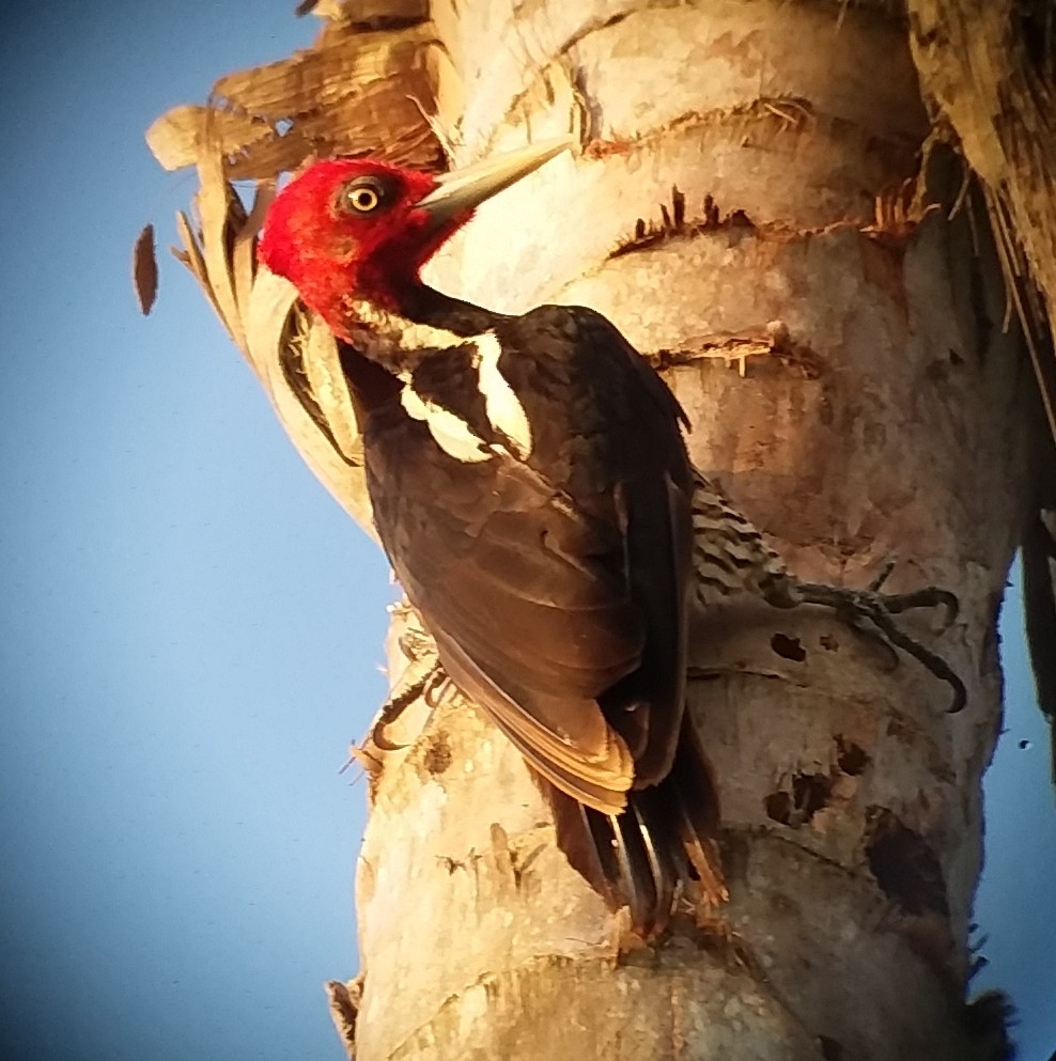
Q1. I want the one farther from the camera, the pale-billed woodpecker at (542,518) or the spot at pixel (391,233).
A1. the spot at pixel (391,233)

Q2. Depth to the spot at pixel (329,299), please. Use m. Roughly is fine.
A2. roughly 1.02m

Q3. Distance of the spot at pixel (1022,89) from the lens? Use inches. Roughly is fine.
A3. roughly 39in

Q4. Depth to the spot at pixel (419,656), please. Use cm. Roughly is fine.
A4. roughly 96cm

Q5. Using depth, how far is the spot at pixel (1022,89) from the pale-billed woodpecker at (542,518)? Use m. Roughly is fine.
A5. roughly 0.29m

